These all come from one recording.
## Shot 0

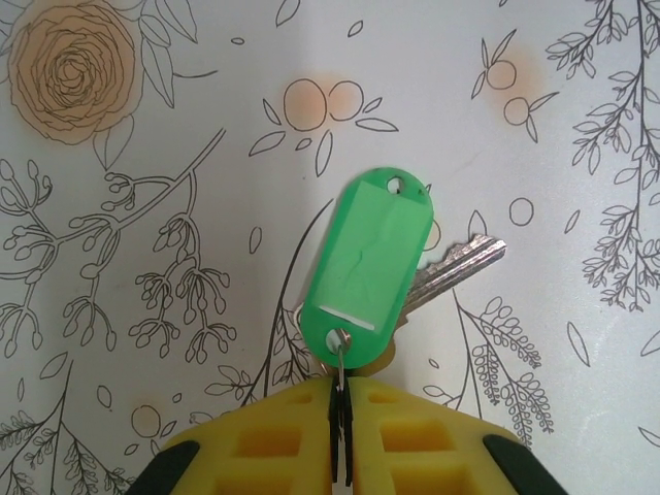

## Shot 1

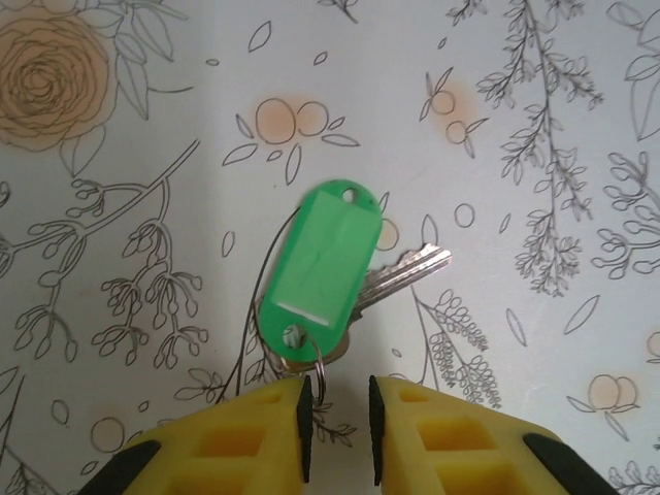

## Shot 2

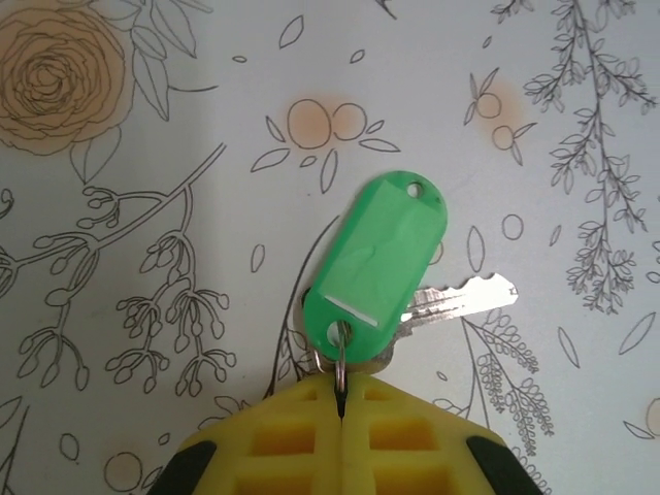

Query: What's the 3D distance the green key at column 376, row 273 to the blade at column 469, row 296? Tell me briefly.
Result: Roughly 2.5 cm in a straight line.
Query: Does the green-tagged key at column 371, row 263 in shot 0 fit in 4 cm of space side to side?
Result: yes
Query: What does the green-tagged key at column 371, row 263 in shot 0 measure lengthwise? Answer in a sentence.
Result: It's about 5.0 cm long.
